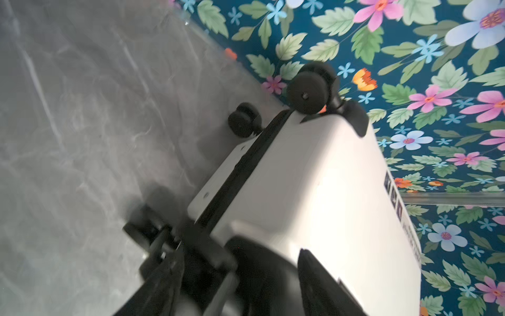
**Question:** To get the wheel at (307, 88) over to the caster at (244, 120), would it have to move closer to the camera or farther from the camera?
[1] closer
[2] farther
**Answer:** [2]

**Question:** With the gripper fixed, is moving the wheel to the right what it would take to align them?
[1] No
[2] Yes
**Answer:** [1]

